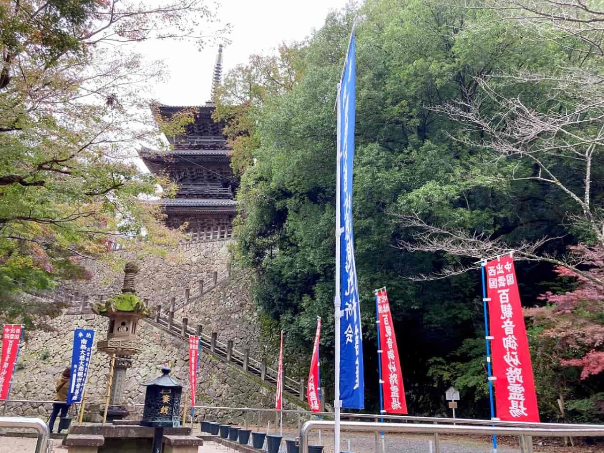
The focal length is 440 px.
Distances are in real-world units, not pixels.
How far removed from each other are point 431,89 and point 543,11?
5.49 meters

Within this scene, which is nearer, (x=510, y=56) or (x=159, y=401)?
(x=159, y=401)

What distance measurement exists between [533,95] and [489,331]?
8246 millimetres

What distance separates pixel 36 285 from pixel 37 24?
8980mm

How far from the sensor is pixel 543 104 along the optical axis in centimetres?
1201

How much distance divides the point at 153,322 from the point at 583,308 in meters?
15.4

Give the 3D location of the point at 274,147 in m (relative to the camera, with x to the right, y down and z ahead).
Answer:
(-1.00, -2.81, 15.80)

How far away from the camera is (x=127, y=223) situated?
922cm

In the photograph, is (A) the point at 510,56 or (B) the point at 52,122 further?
(A) the point at 510,56

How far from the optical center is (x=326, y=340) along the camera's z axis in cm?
1411

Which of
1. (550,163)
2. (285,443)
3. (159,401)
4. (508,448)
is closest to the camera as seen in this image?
(508,448)

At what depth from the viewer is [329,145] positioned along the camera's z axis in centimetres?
1417

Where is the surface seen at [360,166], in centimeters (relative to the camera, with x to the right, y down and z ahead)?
(167, -171, 1262)

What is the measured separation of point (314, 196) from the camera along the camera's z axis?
1634 centimetres

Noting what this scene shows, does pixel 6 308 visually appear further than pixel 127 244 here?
Yes

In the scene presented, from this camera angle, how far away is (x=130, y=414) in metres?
9.48

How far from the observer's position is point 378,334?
9.48 metres

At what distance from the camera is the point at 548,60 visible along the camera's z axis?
12.4m

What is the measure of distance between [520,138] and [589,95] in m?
1.35

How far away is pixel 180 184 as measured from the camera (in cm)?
2889

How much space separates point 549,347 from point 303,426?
946cm

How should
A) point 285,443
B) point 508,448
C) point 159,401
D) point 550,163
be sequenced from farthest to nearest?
point 550,163, point 285,443, point 159,401, point 508,448

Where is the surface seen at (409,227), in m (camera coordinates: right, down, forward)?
(3.08, 0.04, 12.66)
